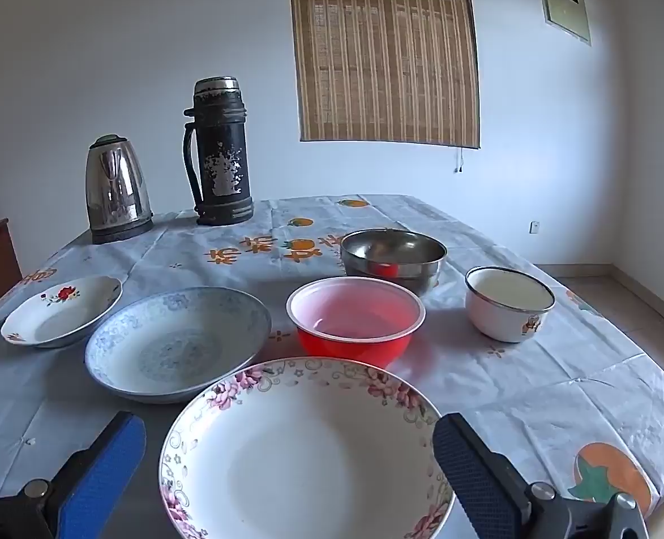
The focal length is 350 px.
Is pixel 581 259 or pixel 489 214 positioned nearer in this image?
pixel 489 214

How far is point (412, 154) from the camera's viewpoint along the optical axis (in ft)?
6.839

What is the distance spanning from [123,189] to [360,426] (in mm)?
729

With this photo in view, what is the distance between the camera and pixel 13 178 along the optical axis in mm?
1596

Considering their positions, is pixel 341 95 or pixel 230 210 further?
pixel 341 95

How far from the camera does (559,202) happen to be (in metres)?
2.365

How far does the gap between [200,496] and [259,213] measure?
0.724 m

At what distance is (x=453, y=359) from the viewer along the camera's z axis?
305 mm

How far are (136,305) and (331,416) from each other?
0.797ft

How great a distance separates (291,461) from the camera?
0.196m

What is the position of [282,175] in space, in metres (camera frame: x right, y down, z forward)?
(-0.283, -0.563, 2.005)

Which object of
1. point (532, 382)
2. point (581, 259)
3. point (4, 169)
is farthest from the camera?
point (581, 259)

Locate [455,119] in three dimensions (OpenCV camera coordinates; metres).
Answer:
(0.823, -0.993, 2.036)

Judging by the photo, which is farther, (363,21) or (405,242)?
(363,21)

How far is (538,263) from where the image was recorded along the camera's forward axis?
8.303 feet

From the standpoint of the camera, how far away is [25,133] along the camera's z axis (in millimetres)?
1511

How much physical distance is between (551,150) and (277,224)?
2.508 metres

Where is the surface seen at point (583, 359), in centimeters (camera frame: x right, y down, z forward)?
(27.9, 8.5, 29.8)

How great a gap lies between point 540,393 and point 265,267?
1.287 ft

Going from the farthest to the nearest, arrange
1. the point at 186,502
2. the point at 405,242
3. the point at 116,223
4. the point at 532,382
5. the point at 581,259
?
the point at 581,259 > the point at 116,223 > the point at 405,242 > the point at 532,382 > the point at 186,502

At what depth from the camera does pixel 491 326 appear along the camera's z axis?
0.323 meters

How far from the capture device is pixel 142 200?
73.2 cm

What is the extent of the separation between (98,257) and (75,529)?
682 millimetres
